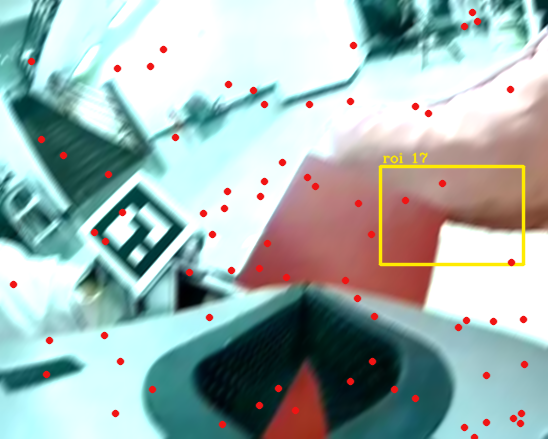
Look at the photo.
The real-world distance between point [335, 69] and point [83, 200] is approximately 140.4 inches.
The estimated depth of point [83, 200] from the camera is 114.9 inches.
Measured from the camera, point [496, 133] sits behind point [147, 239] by 1.3 inches.
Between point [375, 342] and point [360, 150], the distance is 13.5 inches.
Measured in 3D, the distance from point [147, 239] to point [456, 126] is 13.6 inches.
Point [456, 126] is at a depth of 9.8 inches.
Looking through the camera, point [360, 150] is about 14.4 inches away.
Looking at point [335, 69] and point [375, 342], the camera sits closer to point [375, 342].
